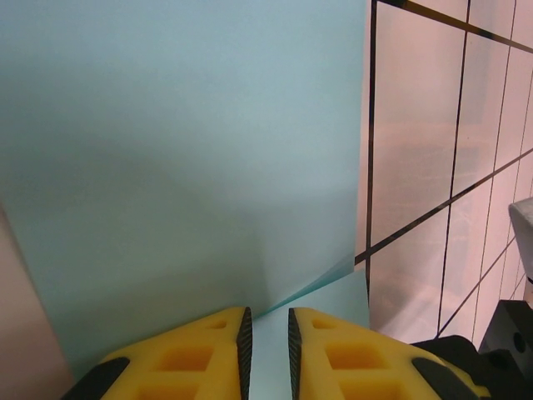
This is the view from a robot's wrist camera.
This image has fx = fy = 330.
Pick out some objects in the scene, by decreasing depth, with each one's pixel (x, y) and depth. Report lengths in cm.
1. light blue paper sheet: [270, 373]; 10.9 cm
2. light blue paper sheet: [164, 165]; 7.2 cm

